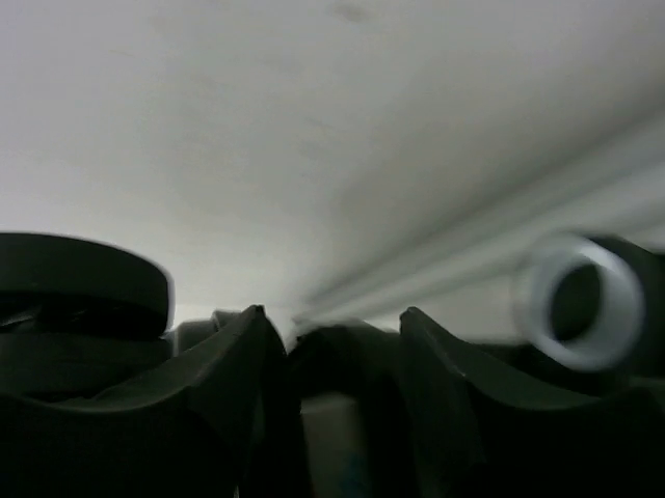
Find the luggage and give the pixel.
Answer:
(343, 363)

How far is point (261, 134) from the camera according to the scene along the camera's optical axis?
0.752 ft

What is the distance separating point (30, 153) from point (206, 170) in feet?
0.321

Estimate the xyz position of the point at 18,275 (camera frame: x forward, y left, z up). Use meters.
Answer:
(0.125, 0.100, -0.007)

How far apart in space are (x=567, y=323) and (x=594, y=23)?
0.388 ft

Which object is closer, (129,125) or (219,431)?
(219,431)

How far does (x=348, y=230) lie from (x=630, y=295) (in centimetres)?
26.1

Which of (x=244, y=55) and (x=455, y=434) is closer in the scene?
(x=455, y=434)

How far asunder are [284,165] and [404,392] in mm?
177

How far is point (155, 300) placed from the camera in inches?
5.98

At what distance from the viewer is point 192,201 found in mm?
309

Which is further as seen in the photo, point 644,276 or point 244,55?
point 244,55

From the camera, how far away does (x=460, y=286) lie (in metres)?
0.347

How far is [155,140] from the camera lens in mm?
227

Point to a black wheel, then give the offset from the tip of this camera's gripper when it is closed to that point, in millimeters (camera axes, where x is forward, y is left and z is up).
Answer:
[73,280], offset (-17, 84, 13)

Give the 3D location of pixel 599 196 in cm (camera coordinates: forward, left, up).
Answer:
(22.4, -14.3, 3.2)

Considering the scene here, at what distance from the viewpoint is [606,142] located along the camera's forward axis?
0.224m

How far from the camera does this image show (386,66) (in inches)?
7.16

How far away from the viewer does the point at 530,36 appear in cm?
16.5
